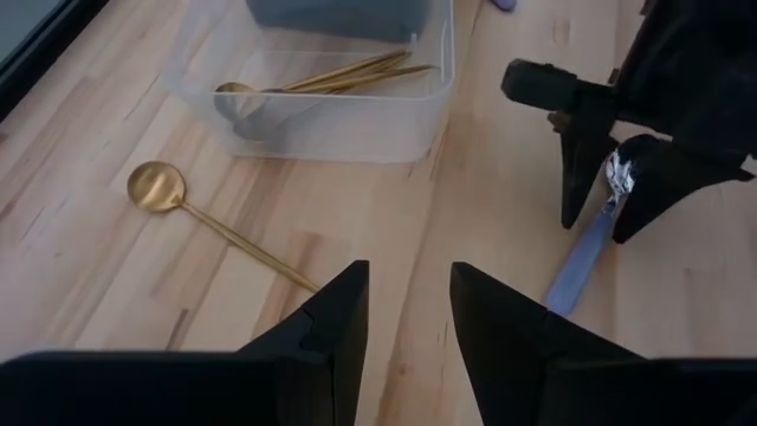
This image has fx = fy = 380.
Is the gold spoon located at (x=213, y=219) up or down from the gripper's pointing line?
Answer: down
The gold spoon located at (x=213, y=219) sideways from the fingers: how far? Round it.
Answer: left 14 cm
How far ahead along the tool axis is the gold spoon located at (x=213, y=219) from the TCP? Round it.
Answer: 17 cm
